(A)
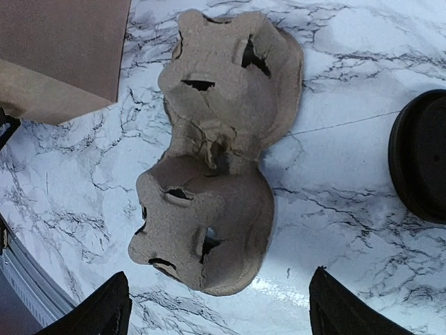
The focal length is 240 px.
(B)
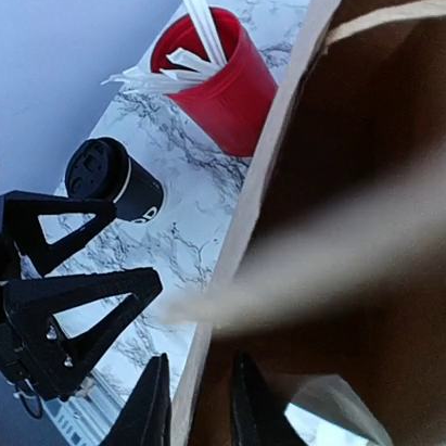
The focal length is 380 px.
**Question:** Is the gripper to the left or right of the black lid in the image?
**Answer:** right

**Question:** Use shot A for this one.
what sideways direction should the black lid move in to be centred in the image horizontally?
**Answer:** left

